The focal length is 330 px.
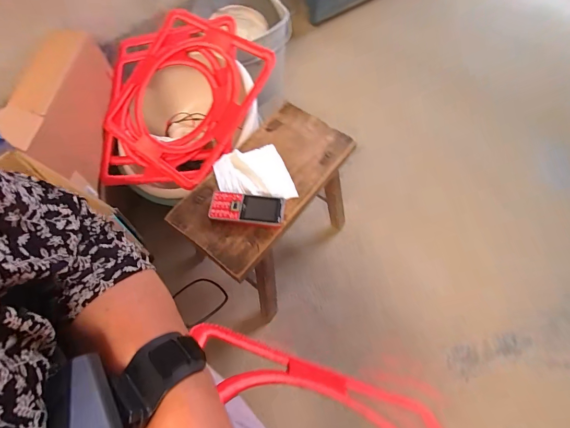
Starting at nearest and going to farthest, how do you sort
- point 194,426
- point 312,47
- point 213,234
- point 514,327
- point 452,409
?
point 194,426, point 213,234, point 452,409, point 514,327, point 312,47

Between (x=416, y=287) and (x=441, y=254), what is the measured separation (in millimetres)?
121

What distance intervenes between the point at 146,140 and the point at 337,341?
65.5 cm

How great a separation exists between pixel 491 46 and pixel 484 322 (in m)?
1.218

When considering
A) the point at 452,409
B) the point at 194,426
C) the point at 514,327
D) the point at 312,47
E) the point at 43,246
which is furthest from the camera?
the point at 312,47

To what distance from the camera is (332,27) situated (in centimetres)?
139.8

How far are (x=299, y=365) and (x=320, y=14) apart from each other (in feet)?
4.565

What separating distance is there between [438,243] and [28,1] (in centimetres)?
113.1

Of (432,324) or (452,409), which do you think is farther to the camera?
(432,324)

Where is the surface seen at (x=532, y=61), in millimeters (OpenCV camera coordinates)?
(1014, -626, 1343)

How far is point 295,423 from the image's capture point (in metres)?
0.718

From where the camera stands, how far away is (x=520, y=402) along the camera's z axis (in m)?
0.710

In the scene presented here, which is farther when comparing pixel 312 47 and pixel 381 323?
pixel 312 47

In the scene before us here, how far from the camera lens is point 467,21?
1.471 m

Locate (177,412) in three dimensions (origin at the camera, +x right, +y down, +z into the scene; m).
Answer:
(-0.064, 0.118, 0.195)

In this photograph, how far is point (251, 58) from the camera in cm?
96.3

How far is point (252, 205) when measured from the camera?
563 millimetres

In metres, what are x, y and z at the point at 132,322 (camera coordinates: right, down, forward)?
(-0.107, 0.076, 0.229)

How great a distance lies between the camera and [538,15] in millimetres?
1403

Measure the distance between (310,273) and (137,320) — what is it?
0.650m

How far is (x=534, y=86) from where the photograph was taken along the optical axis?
1.318 metres

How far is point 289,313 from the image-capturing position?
0.828 metres

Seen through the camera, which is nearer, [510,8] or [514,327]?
[514,327]
